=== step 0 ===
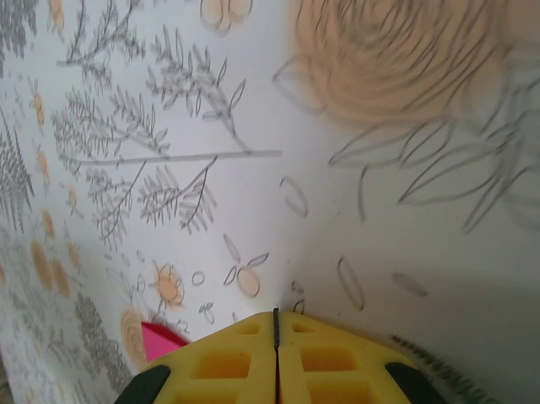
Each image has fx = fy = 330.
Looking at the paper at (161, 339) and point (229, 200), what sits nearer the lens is point (229, 200).
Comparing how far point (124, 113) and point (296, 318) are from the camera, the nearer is point (296, 318).
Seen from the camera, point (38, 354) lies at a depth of 33.5 cm.
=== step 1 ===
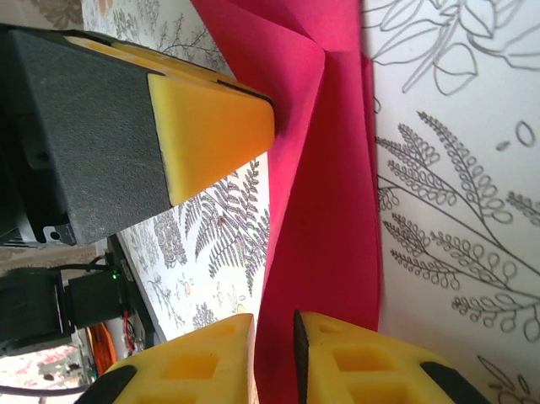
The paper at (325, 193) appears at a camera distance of 9.7 cm.
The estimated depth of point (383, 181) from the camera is 8.6 cm.
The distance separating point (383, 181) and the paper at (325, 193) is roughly 1.8 cm.
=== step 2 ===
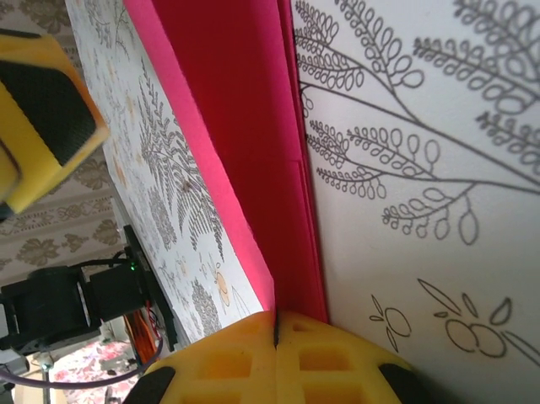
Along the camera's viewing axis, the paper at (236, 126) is 7.6 cm out.
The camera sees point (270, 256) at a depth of 8.4 cm.
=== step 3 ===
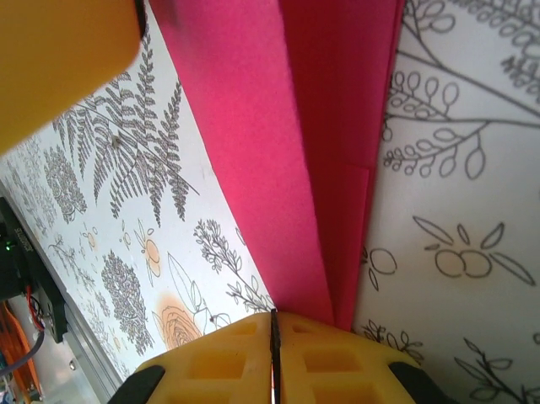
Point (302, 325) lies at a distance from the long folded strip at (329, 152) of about 4.3 cm.
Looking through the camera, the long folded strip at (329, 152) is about 6.4 cm away.
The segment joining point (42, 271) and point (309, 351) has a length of 34.8 cm.
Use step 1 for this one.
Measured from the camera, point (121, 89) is 8.1 cm away.
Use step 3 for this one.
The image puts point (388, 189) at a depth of 6.3 cm.
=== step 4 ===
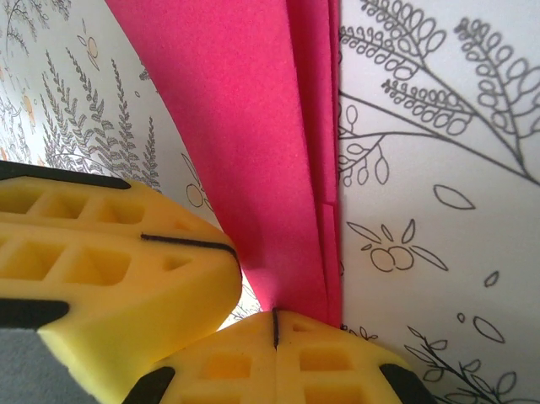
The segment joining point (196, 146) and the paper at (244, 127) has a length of 1.9 cm.
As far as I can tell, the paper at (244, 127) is 7.2 cm from the camera.
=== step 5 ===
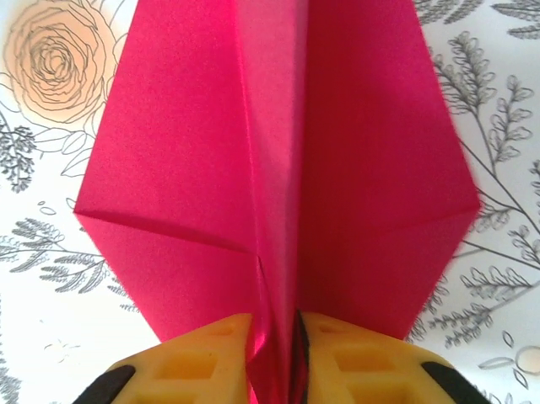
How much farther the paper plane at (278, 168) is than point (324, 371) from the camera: 2.8 cm.
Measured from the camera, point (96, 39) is 10.3 cm away.
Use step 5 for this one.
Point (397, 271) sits 9.1 cm from the camera.
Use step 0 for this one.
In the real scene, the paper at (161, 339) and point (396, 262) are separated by 11.1 cm, point to point.
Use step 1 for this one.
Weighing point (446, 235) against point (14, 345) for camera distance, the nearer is point (446, 235).
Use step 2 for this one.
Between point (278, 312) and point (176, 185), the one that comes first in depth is point (278, 312).
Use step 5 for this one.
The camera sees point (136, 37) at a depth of 9.6 cm.
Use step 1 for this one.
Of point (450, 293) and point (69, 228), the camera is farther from point (69, 228).
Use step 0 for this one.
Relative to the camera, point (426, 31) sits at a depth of 5.7 cm.
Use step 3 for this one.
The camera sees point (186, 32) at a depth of 7.2 cm.
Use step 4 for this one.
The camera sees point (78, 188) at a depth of 8.4 cm.
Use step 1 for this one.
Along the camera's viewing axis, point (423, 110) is 7.4 cm out.
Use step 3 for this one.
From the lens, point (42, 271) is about 32.3 cm away.
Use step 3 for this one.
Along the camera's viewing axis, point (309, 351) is 6.9 cm out.
